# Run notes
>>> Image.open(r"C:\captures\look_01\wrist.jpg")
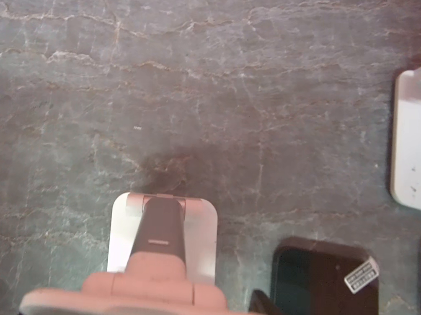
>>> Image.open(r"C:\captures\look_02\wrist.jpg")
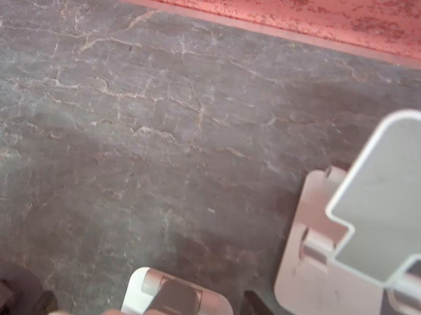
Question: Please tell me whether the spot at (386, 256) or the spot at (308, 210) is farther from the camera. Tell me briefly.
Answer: the spot at (308, 210)

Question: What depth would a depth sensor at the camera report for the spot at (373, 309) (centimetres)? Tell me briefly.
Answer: Roughly 22.9 centimeters.

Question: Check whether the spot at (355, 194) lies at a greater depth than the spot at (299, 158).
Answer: No

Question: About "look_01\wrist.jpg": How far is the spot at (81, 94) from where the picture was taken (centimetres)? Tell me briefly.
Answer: Around 22.8 centimeters.

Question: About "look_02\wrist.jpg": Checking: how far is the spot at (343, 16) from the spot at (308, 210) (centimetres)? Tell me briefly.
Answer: It's about 21.8 centimeters.

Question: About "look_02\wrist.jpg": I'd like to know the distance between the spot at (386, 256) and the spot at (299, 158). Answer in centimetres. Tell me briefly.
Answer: It comes to 10.6 centimeters.

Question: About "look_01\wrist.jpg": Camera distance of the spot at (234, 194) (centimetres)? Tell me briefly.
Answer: I'd say 23.8 centimeters.

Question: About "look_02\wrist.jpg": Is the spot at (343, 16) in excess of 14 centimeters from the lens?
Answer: Yes

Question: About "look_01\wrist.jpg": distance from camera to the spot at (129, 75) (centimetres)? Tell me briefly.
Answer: Looks like 24.1 centimeters.

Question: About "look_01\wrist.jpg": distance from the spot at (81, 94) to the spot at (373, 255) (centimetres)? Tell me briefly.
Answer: About 26.2 centimeters apart.

